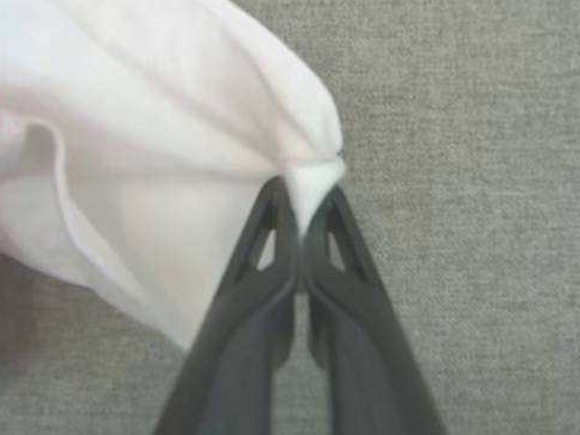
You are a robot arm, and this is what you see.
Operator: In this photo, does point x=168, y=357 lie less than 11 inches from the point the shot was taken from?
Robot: yes
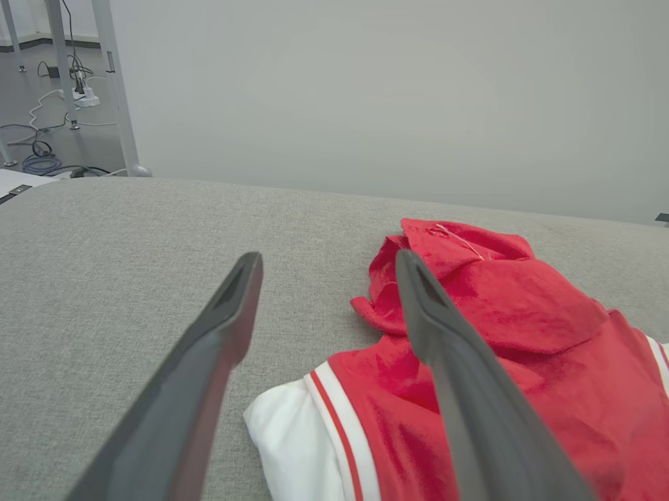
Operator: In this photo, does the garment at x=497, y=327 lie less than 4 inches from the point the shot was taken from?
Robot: no
